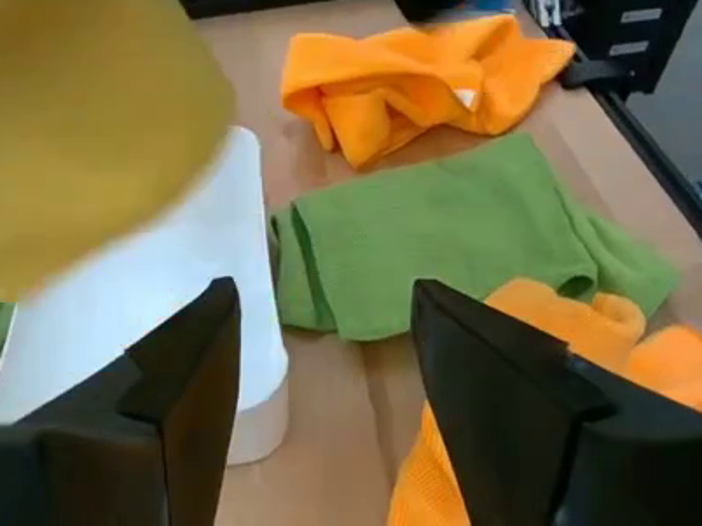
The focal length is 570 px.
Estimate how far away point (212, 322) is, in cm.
8.4
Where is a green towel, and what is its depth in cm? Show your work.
Pixel: (468, 221)
Edge pixels: (281, 251), (609, 222)
Size in pixels = √((609 − 281)² + (251 − 222)²) = 329 px
Real size ≈ 22.2 cm
Distance from the camera = focal length × real size / size in pixels = 570 × 22.2 / 329 = 38.5 cm
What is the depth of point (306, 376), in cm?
33.8
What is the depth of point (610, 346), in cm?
23.4
